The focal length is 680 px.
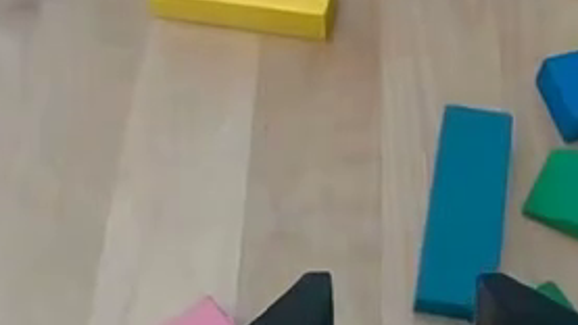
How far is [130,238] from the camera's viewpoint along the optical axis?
23.2 cm

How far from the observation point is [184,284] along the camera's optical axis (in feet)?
0.73

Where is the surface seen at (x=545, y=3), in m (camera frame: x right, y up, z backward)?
(0.104, 0.065, -0.270)

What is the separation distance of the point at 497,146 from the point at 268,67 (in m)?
0.09

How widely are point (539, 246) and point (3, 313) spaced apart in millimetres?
176

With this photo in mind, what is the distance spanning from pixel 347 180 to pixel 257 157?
33 mm

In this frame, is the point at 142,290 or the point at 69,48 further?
the point at 69,48

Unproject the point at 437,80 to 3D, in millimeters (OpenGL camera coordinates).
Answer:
(56, 31, -255)

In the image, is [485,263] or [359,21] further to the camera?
[359,21]

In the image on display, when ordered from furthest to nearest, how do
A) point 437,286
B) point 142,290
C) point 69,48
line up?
1. point 69,48
2. point 142,290
3. point 437,286

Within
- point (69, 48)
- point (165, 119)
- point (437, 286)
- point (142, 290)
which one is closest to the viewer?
point (437, 286)

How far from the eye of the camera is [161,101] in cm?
26.0

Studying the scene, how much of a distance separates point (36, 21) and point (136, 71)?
51mm

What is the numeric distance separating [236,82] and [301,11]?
0.119ft

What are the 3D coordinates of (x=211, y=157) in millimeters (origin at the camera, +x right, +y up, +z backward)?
(-27, 2, -246)

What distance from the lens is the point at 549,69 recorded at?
0.782 ft

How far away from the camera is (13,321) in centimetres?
22.0

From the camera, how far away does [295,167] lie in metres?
0.24

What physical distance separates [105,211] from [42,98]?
0.06 metres

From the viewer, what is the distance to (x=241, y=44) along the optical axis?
271mm

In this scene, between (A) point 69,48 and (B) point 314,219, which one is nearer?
(B) point 314,219

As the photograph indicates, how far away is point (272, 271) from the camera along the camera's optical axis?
221 millimetres

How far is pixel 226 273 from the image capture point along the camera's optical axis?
22.2 cm
